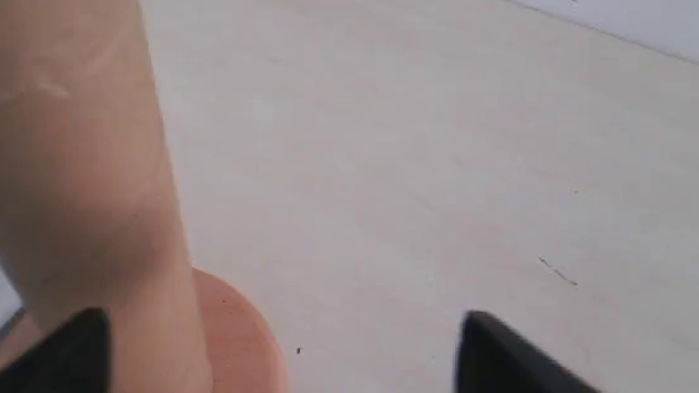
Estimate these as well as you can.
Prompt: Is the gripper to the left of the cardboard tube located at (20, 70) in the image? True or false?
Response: False.

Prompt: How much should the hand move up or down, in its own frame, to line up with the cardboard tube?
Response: It's 0.053 m up.

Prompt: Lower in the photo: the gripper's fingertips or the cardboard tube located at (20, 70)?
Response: In the photo, the gripper's fingertips appear lower than the cardboard tube located at (20, 70).

